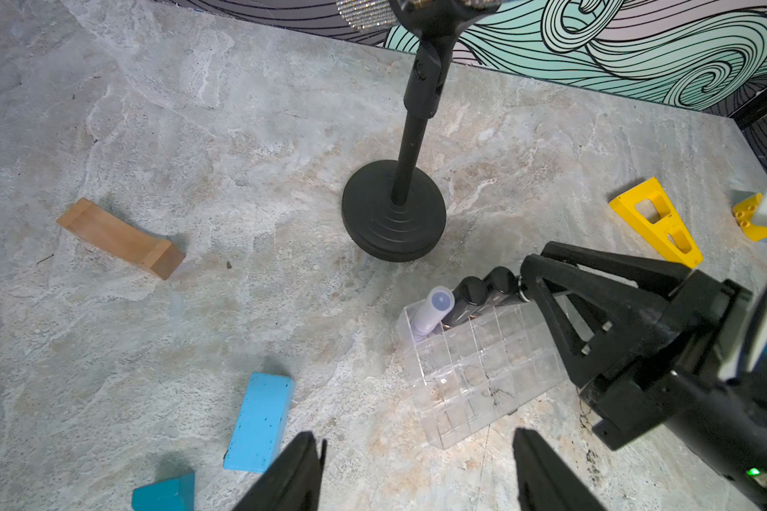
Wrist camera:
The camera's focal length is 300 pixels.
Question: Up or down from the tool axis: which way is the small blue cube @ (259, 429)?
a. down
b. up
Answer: a. down

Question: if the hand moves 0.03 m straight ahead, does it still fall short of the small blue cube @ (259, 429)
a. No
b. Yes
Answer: b. Yes

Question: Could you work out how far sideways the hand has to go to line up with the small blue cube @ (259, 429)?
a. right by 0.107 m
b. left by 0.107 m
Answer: b. left by 0.107 m

